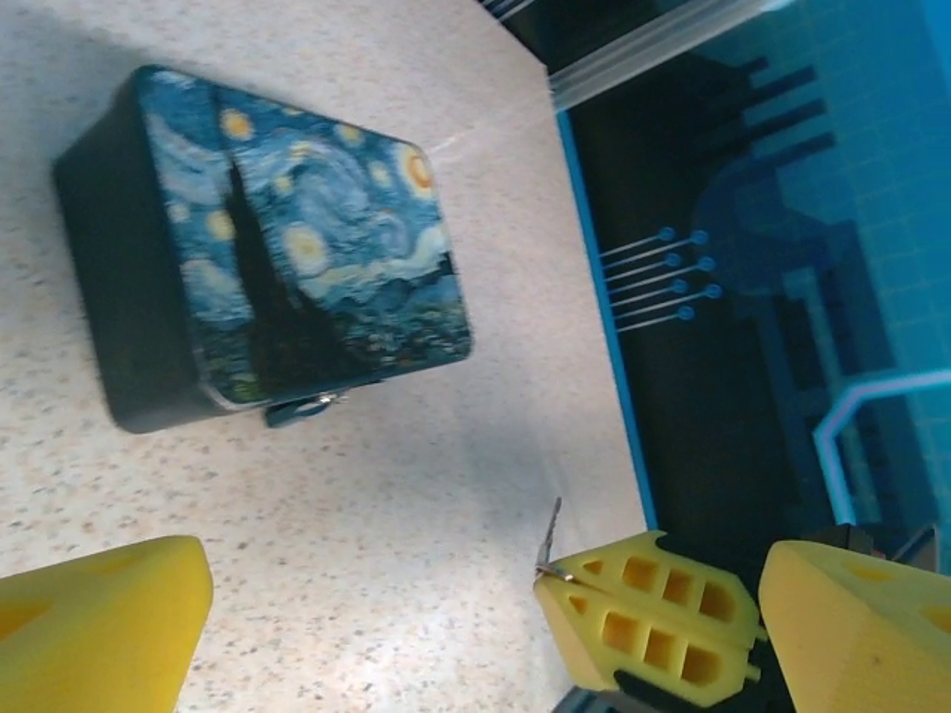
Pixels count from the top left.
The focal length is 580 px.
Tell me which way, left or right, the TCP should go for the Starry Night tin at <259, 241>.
Left, no doubt.

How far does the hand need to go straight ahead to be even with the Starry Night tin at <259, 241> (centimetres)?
Roughly 15.3 centimetres ahead of the tips.

